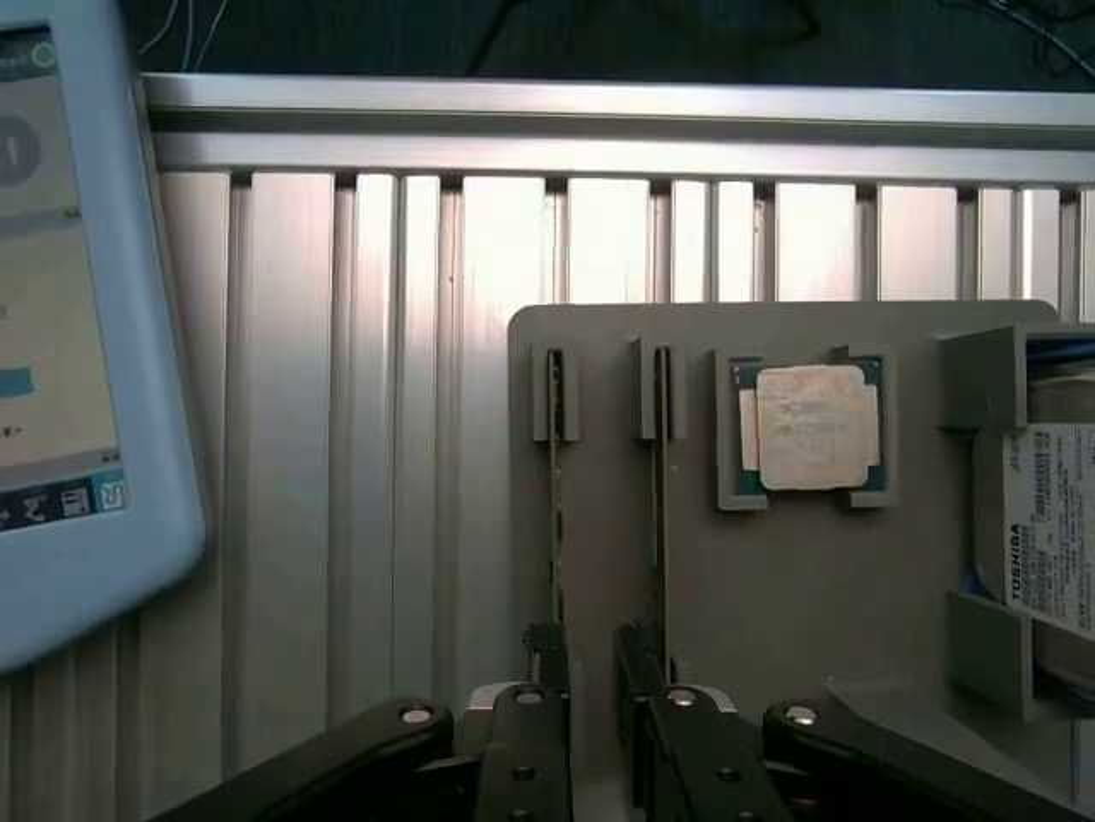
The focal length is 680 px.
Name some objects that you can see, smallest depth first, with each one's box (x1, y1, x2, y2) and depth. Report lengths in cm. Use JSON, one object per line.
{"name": "light blue tablet device", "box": [0, 0, 205, 671], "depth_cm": 21.8}
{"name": "gray plastic tray", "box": [510, 301, 1056, 777], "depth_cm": 24.8}

